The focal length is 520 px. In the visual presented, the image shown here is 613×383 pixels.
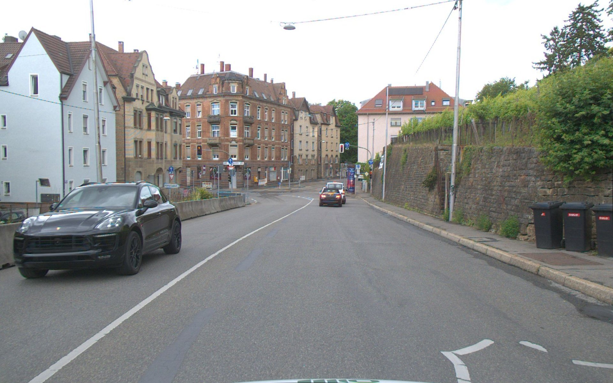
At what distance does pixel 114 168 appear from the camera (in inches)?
2094

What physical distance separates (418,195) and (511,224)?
1580cm

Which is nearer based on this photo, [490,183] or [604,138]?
[604,138]

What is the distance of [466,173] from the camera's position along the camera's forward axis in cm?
2051

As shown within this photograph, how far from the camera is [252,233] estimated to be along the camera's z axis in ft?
53.3

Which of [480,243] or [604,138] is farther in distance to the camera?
[480,243]

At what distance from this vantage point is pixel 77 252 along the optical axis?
8.80 metres

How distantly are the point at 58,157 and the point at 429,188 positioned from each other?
32308mm

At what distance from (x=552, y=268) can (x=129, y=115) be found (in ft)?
178

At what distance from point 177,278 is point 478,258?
696 cm

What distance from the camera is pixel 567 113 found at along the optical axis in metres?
12.4

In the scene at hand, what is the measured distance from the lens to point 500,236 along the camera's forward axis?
1515 cm

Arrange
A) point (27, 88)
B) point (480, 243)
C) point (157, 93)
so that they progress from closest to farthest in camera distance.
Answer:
point (480, 243) < point (27, 88) < point (157, 93)

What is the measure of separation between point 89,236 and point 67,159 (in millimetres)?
39448

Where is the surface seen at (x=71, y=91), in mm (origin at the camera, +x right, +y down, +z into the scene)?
(-20855, -8027, 44821)

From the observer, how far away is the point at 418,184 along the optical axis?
102ft

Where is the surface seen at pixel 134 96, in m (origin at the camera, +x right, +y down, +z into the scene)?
(-19.48, -9.65, 56.62)

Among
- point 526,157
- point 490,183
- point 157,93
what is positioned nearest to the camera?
point 526,157

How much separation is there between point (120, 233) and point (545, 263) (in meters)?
8.01

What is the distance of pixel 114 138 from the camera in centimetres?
5313

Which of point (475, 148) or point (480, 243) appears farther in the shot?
point (475, 148)

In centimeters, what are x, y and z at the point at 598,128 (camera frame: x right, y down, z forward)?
(663, -132, 1191)

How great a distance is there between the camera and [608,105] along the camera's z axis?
11.7 m
